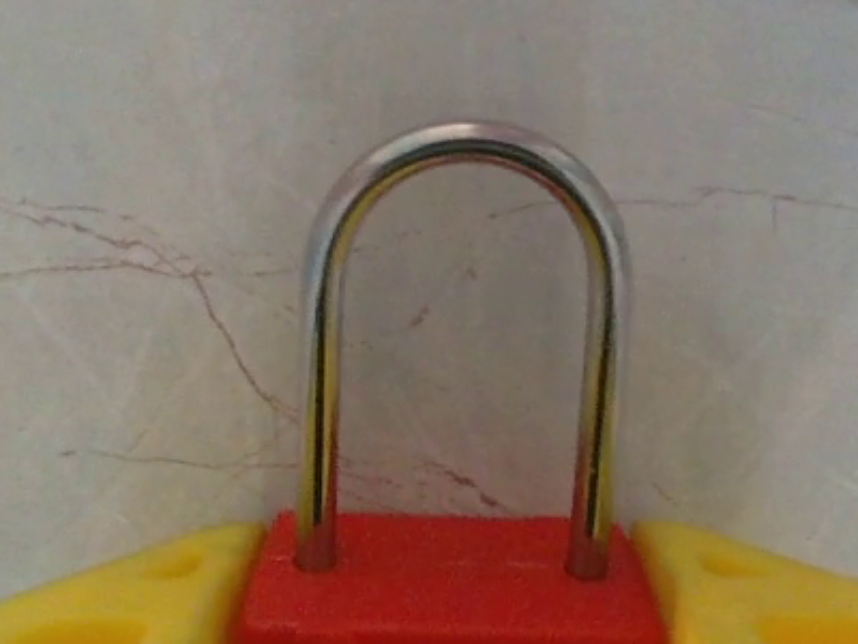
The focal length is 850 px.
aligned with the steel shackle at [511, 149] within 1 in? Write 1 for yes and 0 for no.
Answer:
0
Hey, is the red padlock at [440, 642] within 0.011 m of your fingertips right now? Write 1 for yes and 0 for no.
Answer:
0
